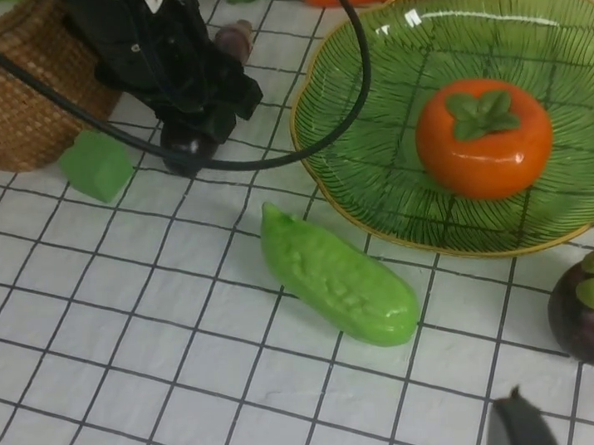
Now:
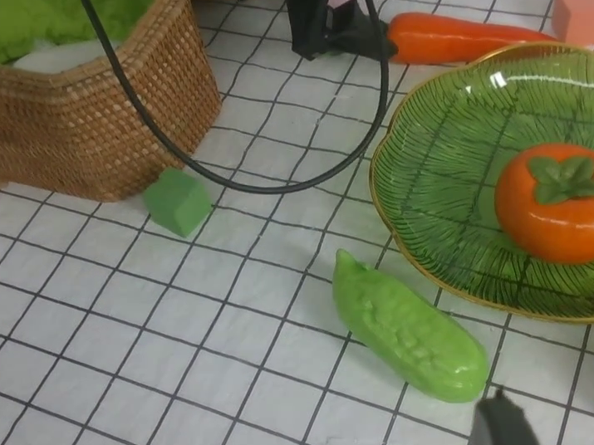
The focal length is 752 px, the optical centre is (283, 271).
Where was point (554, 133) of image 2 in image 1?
[472, 69]
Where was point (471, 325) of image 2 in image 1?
[401, 268]
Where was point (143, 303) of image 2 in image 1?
[69, 274]
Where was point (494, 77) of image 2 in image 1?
[409, 15]
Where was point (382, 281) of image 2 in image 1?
[310, 231]
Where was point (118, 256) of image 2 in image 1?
[39, 227]
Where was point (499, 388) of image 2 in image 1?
[432, 328]
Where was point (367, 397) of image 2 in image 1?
[303, 349]
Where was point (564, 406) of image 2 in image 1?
[494, 340]
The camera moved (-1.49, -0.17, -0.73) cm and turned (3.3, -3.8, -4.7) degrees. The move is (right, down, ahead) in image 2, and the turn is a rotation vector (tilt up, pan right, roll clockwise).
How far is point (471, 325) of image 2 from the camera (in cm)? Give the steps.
Same point in image 1: (401, 268)
Lens distortion: small
Without the rotation = (401, 268) rotated by (-3.3, 3.8, 4.7) degrees = (451, 323)
Parallax in x = 451 - 471 = -20 px
Pixels from centre = 451 - 283 = 168 px
Depth = (focal length * move right - pixels from centre * move ahead) / parallax = (752 * (-1.49) - 168 * (-0.73)) / (-20) = (-1120.48 - (-122.64)) / (-20) = -997.84 / (-20) = 49.9 cm
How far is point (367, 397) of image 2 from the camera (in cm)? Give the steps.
Same point in image 1: (303, 349)
Lens distortion: small
Without the rotation = (303, 349) rotated by (-3.3, 3.8, 4.7) degrees = (345, 397)
Parallax in x = 345 - 367 = -22 px
Pixels from centre = 345 - 283 = 62 px
Depth = (focal length * move right - pixels from centre * move ahead) / parallax = (752 * (-1.49) - 62 * (-0.73)) / (-22) = (-1120.48 - (-45.26)) / (-22) = -1075.22 / (-22) = 48.9 cm
